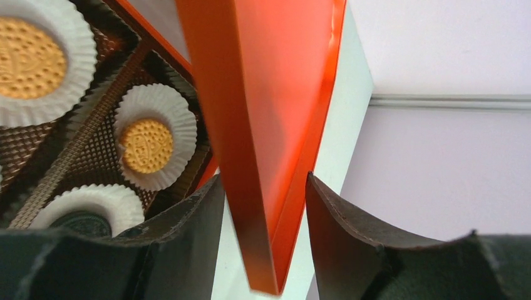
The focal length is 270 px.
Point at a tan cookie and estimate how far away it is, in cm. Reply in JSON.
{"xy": [145, 145], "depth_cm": 23.9}
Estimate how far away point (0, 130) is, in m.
0.168
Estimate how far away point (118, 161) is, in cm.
22.2
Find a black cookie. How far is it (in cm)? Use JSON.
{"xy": [78, 223], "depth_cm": 20.4}
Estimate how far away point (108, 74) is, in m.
0.192
